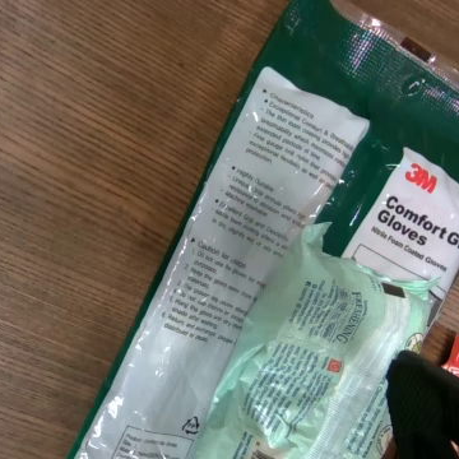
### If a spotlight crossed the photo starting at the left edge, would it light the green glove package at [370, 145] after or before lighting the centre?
after

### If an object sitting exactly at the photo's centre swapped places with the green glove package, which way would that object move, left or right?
right

